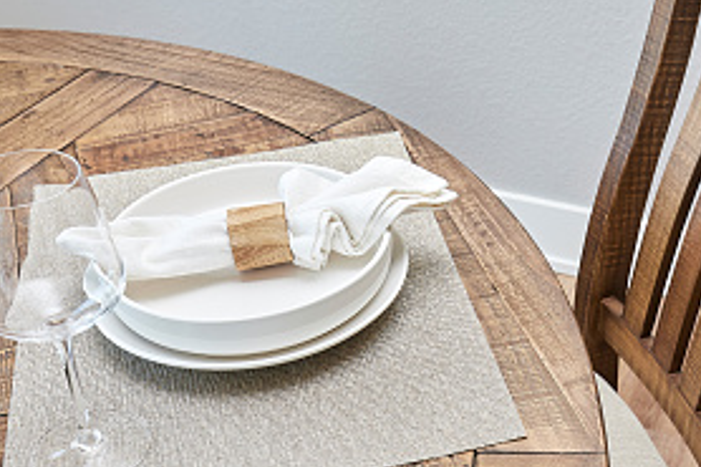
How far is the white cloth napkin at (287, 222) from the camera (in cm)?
91.3
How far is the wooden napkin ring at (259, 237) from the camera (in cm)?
91.4
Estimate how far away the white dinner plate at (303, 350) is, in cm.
86.0
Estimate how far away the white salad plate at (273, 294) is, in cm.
88.4
